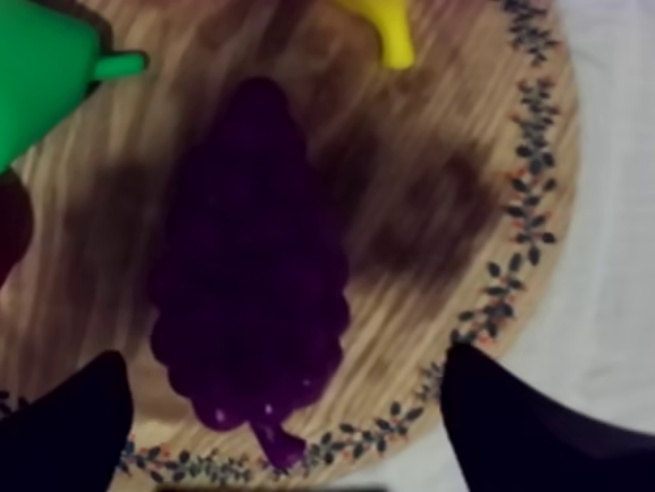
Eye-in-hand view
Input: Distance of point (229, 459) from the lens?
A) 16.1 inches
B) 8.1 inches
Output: B
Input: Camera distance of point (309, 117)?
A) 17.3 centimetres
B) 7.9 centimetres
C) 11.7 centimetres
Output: A
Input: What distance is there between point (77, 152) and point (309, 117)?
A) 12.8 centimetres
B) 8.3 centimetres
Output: B
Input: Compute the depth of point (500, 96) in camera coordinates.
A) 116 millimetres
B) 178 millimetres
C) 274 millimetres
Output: B
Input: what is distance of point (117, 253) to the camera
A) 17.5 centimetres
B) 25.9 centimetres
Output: A
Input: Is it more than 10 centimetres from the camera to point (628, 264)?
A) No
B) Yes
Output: B
